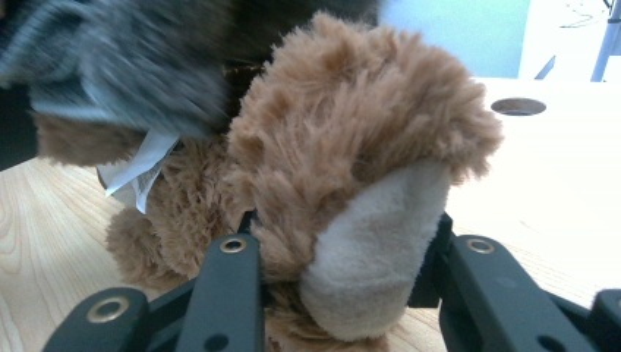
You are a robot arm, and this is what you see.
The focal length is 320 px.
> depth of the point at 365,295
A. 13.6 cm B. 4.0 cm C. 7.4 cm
C. 7.4 cm
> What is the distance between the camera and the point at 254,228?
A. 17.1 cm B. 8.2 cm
B. 8.2 cm
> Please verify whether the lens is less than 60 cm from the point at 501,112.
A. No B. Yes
B. Yes
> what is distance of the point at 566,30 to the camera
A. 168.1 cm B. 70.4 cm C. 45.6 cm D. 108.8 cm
A. 168.1 cm
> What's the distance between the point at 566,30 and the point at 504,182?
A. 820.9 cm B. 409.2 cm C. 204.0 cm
C. 204.0 cm
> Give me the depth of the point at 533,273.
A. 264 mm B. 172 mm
B. 172 mm
